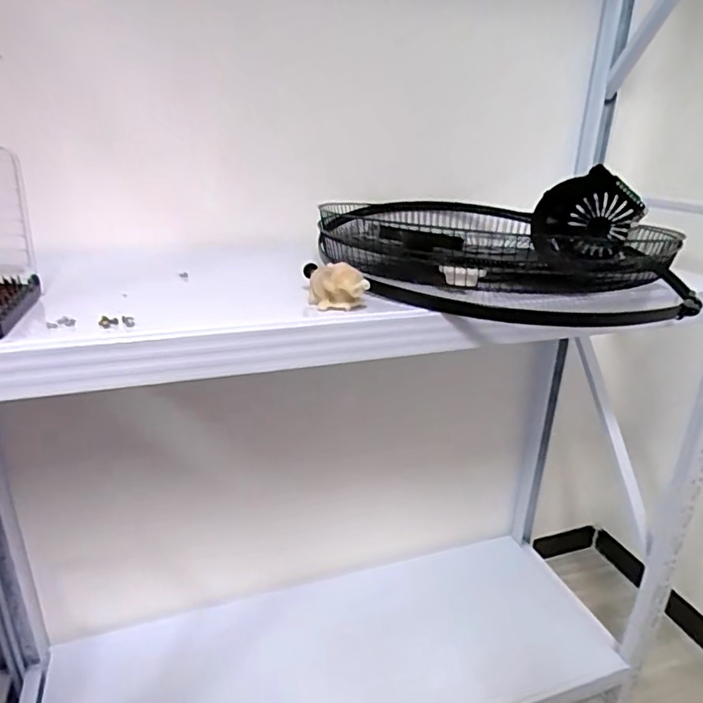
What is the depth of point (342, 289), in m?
0.58
